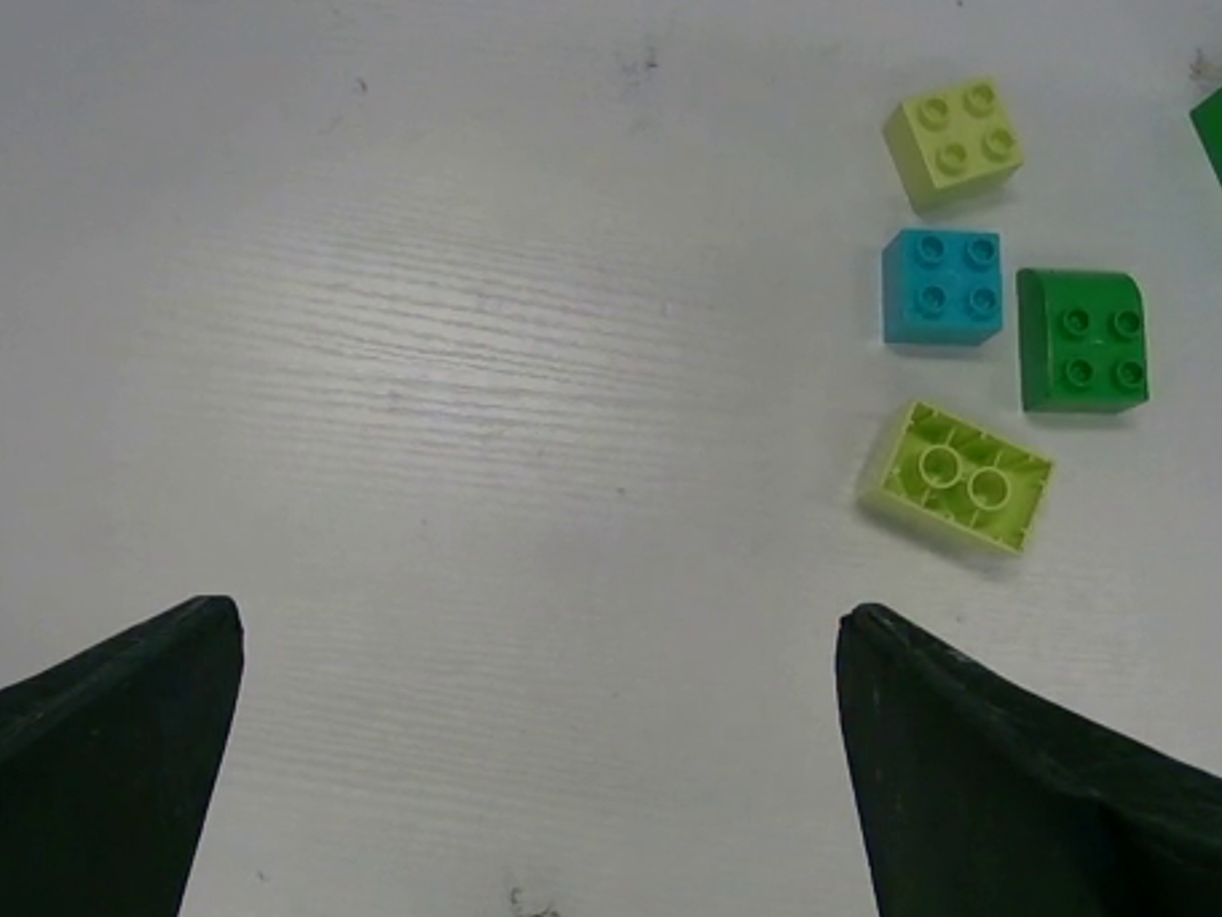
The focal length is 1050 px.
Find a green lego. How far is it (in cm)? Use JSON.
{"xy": [1081, 320], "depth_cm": 32.0}
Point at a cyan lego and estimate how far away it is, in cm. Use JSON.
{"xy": [939, 272], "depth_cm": 31.9}
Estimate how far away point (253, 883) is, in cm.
30.4
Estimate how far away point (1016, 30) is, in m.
0.352
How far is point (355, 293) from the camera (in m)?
0.330
